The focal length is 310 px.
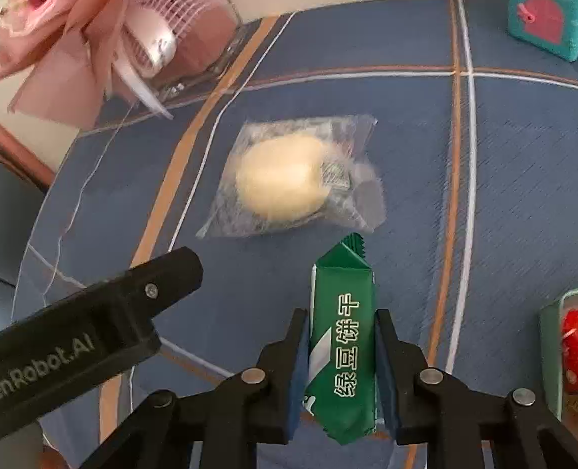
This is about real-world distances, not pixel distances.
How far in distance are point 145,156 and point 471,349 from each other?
0.325 m

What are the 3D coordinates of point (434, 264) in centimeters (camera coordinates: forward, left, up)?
(14.0, -7.1, -1.5)

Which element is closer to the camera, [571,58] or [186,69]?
[571,58]

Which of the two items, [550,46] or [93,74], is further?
[93,74]

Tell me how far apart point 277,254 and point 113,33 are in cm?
20.3

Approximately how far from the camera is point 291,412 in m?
0.071

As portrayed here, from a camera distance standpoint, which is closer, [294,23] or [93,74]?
[93,74]

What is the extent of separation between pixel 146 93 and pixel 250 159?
6.48 inches

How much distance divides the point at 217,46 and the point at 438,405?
1.217ft

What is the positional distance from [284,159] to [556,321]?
0.147 m

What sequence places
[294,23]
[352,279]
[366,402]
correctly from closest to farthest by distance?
1. [366,402]
2. [352,279]
3. [294,23]

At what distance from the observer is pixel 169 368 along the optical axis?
0.181 metres

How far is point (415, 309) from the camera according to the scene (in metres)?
0.136

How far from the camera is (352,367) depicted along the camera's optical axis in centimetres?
10.0

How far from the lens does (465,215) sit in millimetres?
140

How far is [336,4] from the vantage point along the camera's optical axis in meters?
0.290

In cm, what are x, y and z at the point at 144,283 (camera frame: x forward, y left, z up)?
(9.4, 4.8, -1.6)

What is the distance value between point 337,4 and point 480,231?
317 millimetres

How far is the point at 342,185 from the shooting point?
14.8 centimetres

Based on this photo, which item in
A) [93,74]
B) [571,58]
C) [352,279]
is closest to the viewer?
[352,279]

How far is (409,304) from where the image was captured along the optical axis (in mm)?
139

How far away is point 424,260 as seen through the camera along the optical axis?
14.3 centimetres

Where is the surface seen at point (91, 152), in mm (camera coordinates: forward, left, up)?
(393, 307, 122)
